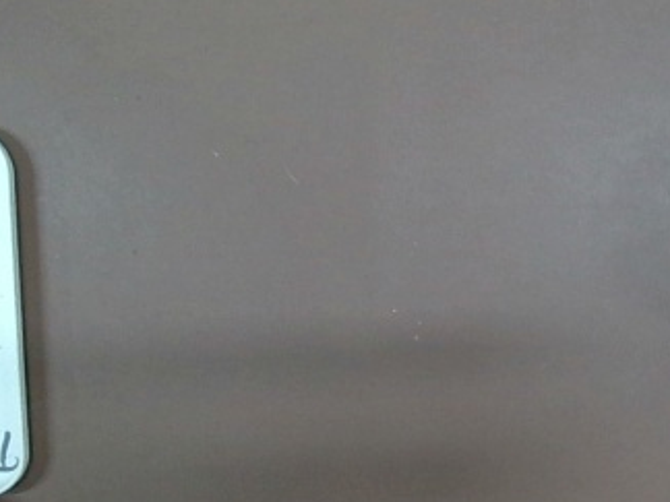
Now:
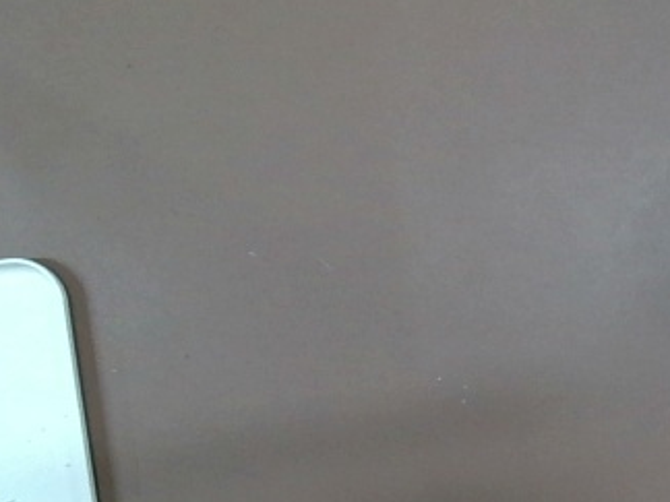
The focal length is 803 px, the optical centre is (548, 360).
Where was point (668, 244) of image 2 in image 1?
[649, 205]
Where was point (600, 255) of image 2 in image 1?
[577, 205]
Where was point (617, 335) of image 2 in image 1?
[582, 291]
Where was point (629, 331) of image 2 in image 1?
[596, 289]
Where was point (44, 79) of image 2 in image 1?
out of view
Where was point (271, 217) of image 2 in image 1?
[239, 118]
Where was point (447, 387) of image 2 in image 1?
[401, 320]
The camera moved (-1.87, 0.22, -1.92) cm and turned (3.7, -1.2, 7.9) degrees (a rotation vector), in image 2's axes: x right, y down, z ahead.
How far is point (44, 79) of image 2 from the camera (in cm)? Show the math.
Match in image 1: out of view, so can't triangulate
Depth ~ 57.6 cm
